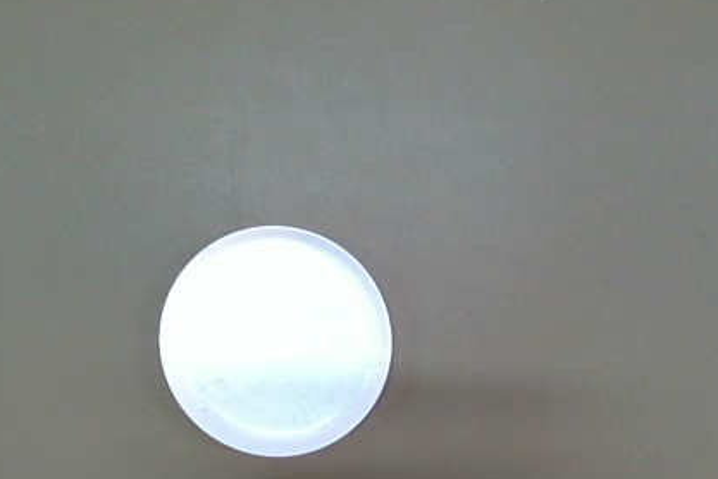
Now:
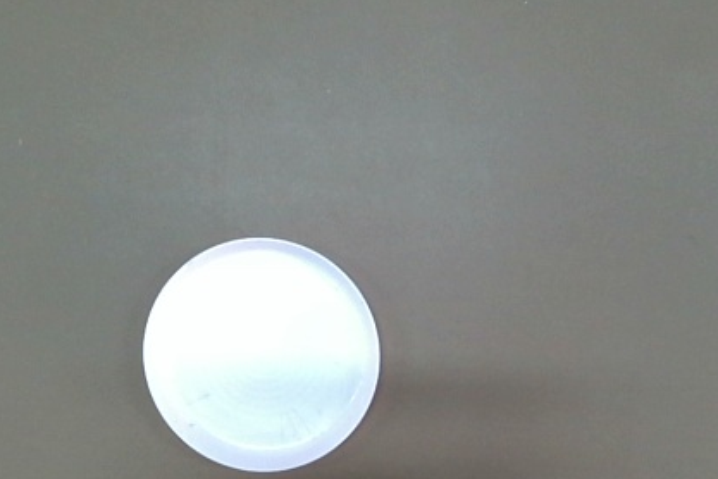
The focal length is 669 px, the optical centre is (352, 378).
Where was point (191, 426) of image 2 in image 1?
[204, 410]
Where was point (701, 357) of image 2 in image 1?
[708, 351]
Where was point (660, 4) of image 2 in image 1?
[673, 2]
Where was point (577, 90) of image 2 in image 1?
[590, 86]
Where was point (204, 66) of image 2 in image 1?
[224, 56]
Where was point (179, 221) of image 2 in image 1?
[197, 208]
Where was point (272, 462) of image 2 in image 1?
[283, 447]
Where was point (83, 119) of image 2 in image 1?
[104, 106]
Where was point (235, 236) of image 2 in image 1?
[251, 224]
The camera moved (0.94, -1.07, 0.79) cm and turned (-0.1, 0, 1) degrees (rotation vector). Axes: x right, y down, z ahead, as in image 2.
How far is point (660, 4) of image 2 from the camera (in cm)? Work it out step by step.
In image 1: (673, 2)
Lens distortion: small
Corrected for the turn = (673, 2) rotated by (0.1, 0, -1) degrees = (667, -5)
Parallax in y = -5 - 4 = -9 px, too small to triangulate
Depth by eye ≈ 49.5 cm
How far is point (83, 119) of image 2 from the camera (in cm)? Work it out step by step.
In image 1: (104, 106)
Lens distortion: small
Corrected for the turn = (104, 106) rotated by (0.1, 0, -1) degrees = (99, 109)
Parallax in x = 99 - 83 = 16 px
Pixels from centre = 99 - 352 = -253 px
Depth = (focal length · move right - pixels from centre · move ahead) / parallax = (669 · 0.94 - (-253) · 0.79) / 16 = (628.86 - (-199.87)) / 16 = 828.73 / 16 = 51.8 cm
